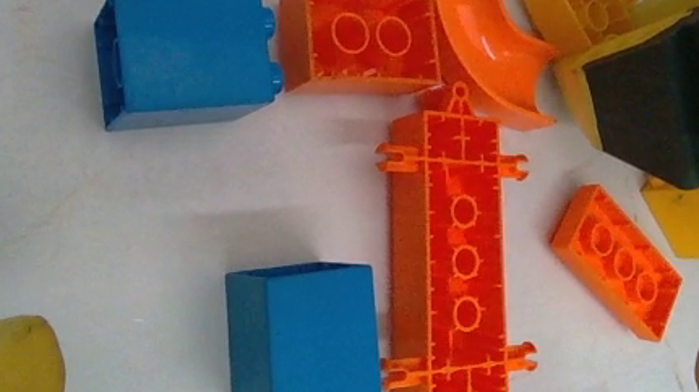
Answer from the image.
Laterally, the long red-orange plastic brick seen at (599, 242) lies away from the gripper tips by nine centimetres right.
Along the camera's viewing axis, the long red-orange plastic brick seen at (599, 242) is twenty-six centimetres out.
